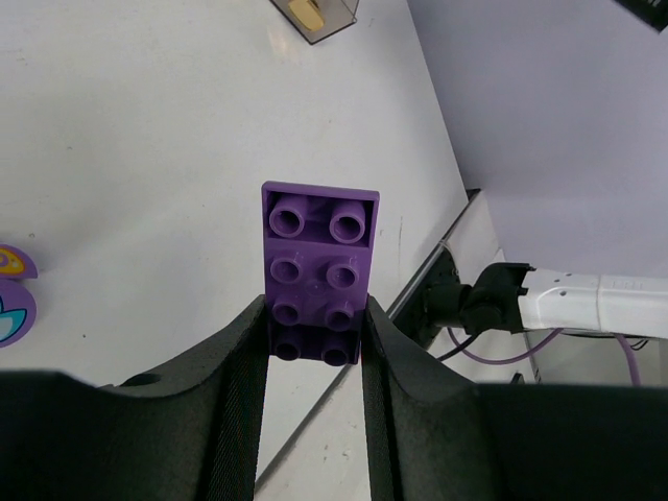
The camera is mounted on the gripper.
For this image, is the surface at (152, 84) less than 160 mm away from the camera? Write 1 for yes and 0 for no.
0
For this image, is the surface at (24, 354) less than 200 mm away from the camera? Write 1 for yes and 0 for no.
0
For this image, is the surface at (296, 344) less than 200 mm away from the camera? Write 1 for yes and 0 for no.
1
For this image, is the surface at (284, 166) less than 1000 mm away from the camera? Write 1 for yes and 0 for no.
1
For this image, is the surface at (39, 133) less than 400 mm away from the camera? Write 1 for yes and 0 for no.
1
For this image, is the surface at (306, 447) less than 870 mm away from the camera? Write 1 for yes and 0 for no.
1
